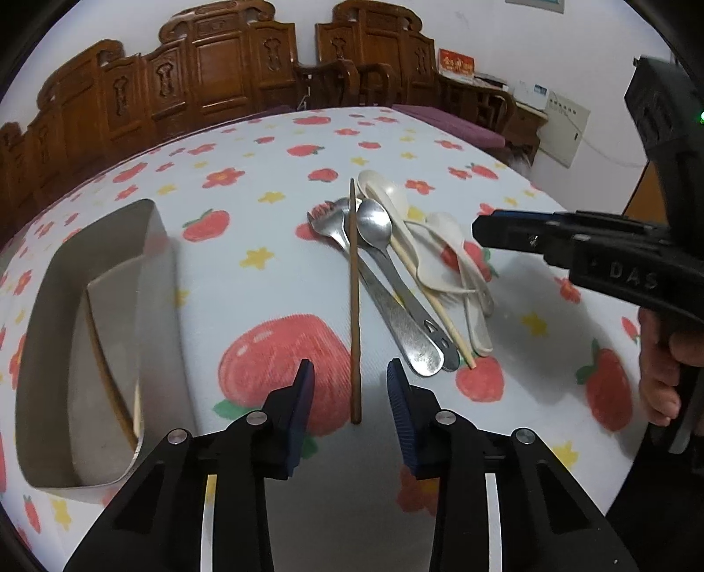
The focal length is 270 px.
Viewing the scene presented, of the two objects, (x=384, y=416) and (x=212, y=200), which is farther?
(x=212, y=200)

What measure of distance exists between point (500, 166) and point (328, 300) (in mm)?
416

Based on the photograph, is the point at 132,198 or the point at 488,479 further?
the point at 132,198

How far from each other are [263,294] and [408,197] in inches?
7.26

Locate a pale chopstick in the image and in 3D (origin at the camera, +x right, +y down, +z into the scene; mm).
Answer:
(433, 304), at (56, 3, 179)

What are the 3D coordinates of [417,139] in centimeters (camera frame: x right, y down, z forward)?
(11.9, -28.8, 41.6)

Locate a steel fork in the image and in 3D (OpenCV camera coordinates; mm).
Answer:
(328, 219), at (-19, -63, 208)

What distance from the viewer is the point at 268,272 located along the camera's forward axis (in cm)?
19.2

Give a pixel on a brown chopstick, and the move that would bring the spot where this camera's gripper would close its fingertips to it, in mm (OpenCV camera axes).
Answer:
[354, 304], offset (2, -32, 45)

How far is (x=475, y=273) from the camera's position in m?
0.178

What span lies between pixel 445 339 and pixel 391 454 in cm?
7.8

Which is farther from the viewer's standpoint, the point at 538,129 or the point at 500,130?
the point at 538,129

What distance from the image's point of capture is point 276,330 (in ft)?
0.530

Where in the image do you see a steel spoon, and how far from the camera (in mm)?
[374,227], 206 mm

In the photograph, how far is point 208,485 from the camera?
0.099 meters

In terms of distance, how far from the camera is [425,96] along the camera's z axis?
1165 mm

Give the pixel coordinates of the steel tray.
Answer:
(101, 308)

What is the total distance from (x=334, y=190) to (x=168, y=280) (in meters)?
0.185

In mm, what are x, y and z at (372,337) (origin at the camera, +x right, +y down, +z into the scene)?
(12, 23, 162)

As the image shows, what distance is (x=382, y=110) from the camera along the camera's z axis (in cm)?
56.6

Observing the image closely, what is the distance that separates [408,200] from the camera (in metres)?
0.265

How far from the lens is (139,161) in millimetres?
375
